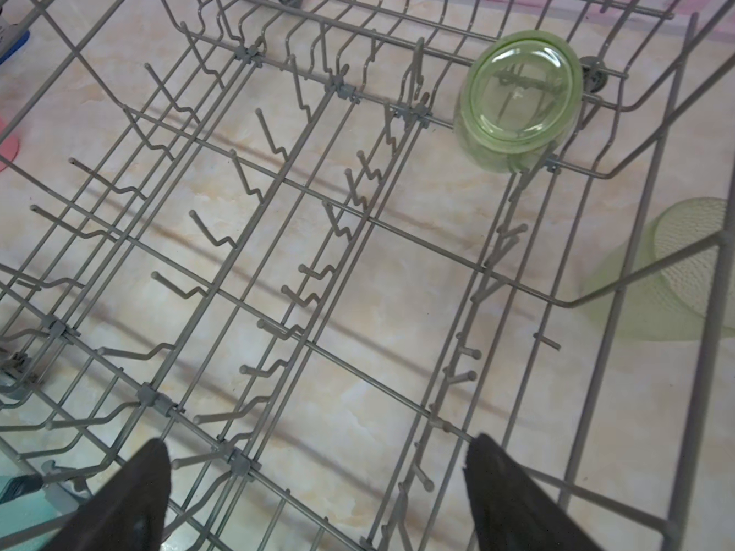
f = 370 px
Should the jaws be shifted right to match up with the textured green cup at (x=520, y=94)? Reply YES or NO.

YES.

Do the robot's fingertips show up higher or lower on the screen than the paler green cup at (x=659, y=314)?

Lower.

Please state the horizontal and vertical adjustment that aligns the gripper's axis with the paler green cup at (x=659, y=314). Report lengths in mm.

Right 212mm, then down 45mm.

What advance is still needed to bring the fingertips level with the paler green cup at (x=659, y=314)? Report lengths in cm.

11.9cm.

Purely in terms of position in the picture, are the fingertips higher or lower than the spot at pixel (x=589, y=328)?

Lower.

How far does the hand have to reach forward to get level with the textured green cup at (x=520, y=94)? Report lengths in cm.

17.7cm.

